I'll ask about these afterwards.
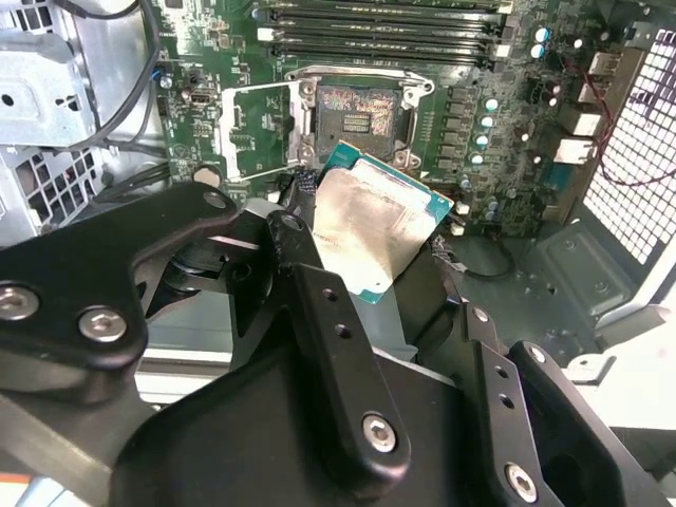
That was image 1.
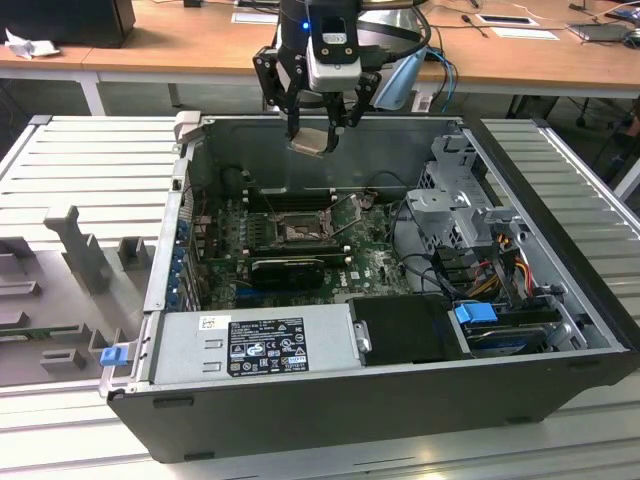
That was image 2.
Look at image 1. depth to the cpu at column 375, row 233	145 millimetres
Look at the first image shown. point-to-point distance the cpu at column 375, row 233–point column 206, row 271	62 millimetres
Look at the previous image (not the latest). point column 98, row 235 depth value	75 millimetres
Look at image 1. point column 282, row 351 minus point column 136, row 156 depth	-263 millimetres
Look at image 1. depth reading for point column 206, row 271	105 millimetres
